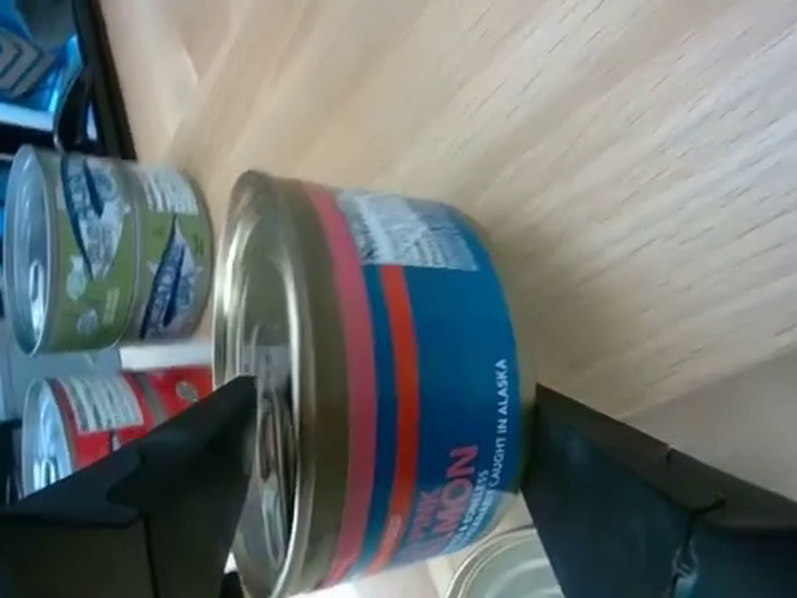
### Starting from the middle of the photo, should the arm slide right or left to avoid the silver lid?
Right

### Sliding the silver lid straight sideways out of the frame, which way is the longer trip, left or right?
Right

